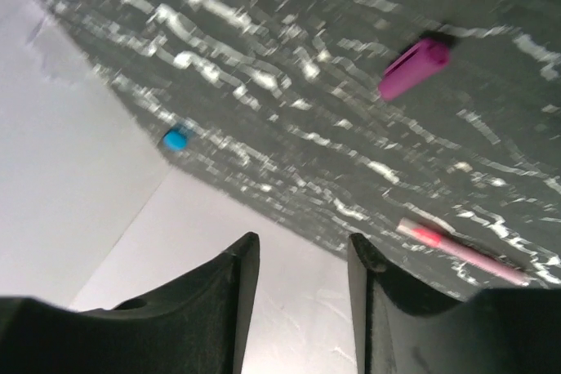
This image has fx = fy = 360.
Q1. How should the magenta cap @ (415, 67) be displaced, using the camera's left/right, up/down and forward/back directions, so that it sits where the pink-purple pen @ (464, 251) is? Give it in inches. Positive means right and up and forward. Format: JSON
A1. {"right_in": 3.3, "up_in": -4.1, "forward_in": 6.1}

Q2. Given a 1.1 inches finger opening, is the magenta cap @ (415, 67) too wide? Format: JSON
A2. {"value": false}

